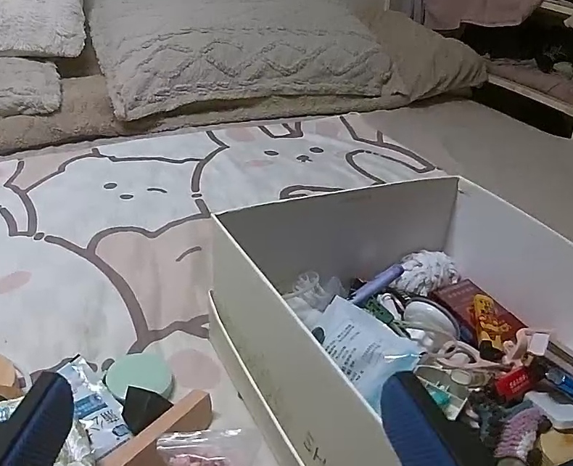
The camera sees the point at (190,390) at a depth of 31 centimeters.
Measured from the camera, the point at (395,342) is 29 centimeters away.
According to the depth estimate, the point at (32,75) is 74 centimeters from the camera.
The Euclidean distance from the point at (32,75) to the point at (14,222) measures 43 centimeters.
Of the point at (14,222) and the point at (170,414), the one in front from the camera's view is the point at (170,414).
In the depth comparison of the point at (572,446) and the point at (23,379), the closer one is the point at (572,446).
